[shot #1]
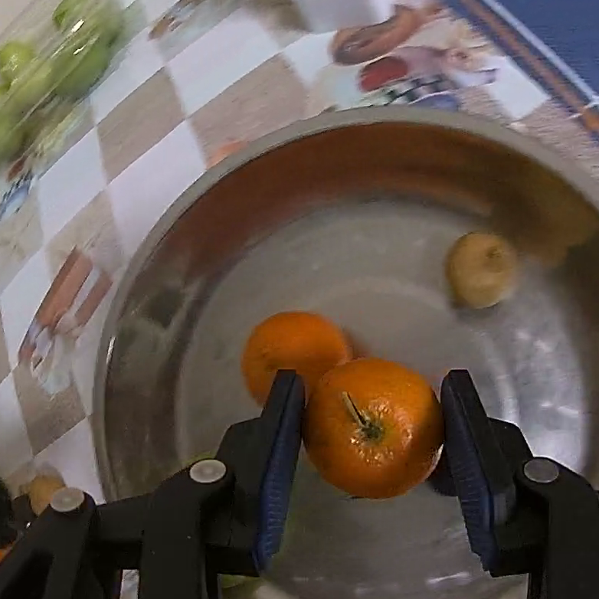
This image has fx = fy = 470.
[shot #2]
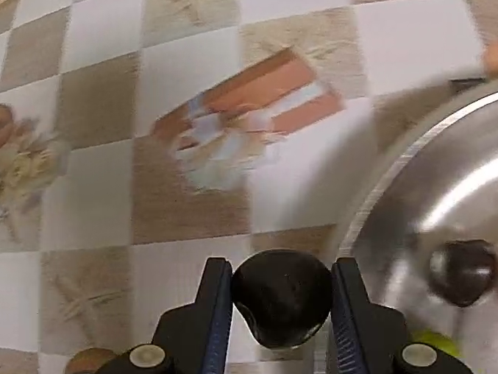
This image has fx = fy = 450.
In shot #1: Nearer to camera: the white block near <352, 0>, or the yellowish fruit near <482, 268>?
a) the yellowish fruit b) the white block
a
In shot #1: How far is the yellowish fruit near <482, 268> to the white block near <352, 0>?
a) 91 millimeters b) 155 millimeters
b
